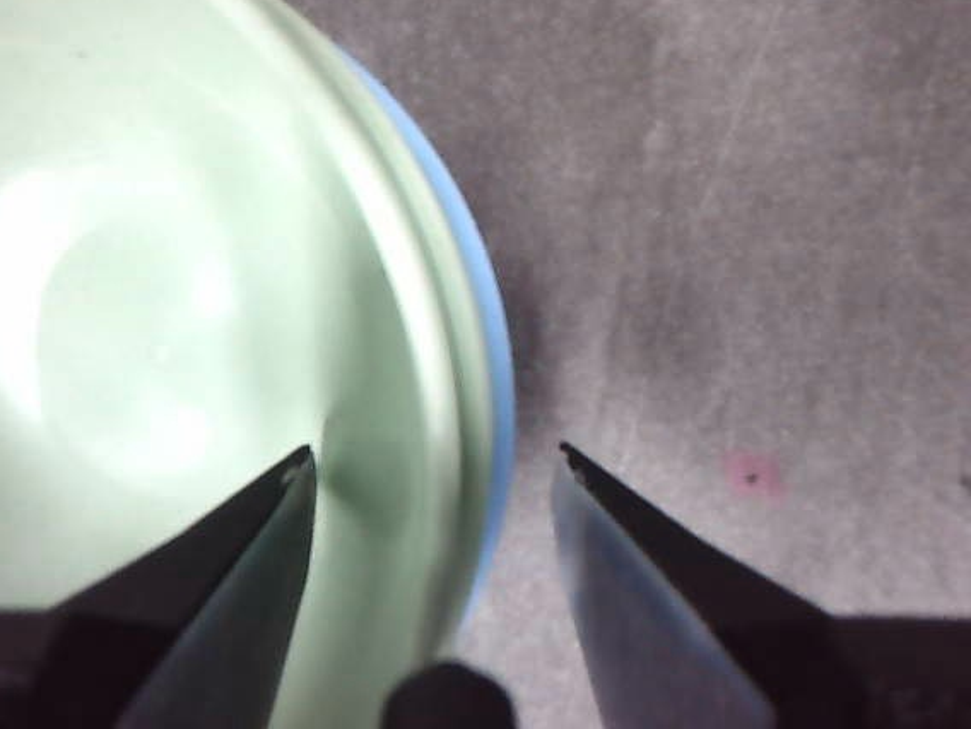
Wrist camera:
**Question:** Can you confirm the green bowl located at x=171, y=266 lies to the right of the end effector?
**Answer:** No.

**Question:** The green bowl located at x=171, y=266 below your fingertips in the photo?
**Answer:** No.

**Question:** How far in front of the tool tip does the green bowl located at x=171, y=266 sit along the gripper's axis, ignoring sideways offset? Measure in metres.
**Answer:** It's 0.031 metres.

